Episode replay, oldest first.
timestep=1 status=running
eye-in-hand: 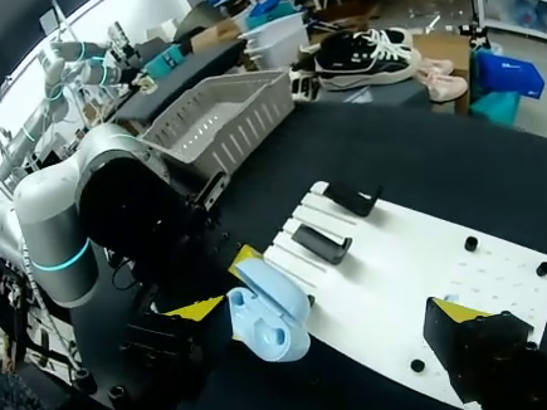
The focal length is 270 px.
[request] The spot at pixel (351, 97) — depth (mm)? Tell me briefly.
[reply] Somewhere near 647 mm.
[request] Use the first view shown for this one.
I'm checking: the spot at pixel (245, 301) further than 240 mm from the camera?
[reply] No
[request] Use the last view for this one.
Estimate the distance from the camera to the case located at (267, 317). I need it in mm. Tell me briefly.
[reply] Somewhere near 124 mm.
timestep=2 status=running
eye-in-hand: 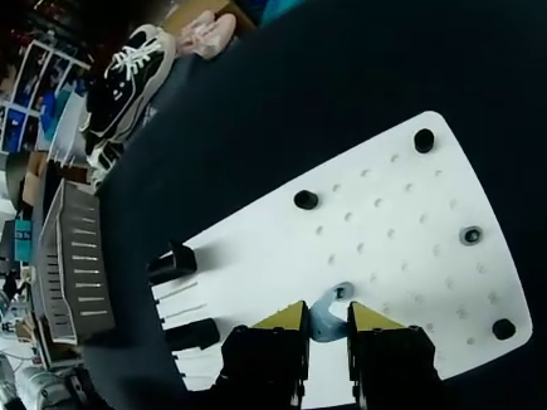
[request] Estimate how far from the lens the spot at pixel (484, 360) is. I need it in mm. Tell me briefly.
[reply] It's about 98 mm away.
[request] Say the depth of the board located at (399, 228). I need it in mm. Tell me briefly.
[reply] Estimated at 138 mm.
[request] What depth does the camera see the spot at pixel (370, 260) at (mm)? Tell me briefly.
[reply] Around 145 mm.
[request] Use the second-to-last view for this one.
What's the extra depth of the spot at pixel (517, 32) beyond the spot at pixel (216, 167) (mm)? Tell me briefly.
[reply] The spot at pixel (517, 32) is 959 mm farther back.
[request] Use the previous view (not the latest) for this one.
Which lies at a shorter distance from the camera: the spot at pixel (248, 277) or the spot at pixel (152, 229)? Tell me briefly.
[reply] Closer: the spot at pixel (248, 277)
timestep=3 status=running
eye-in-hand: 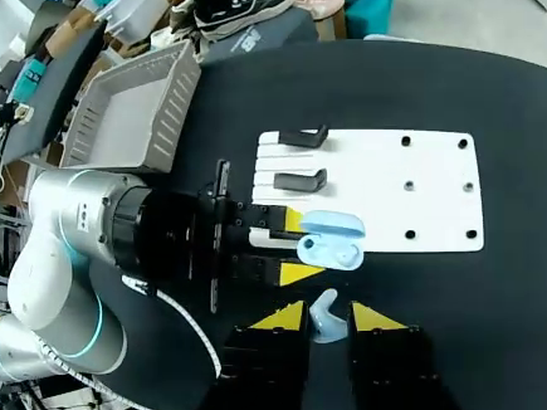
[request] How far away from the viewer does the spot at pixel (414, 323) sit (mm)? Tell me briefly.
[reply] I'd estimate 264 mm.
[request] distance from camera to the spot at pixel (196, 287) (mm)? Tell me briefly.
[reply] Depth: 367 mm.
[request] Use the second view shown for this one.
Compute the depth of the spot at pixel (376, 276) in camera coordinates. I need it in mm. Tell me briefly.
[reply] 142 mm or so.
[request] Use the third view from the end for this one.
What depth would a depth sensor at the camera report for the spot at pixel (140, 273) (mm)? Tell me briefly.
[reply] That's 186 mm.
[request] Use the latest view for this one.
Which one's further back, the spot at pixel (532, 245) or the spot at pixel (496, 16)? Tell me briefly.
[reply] The farther one is the spot at pixel (496, 16).
